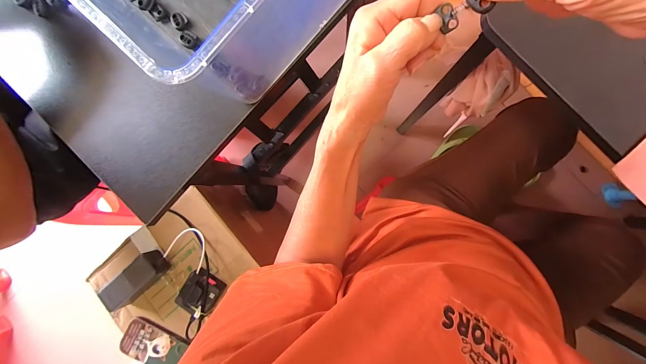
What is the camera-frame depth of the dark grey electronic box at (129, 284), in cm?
57.1
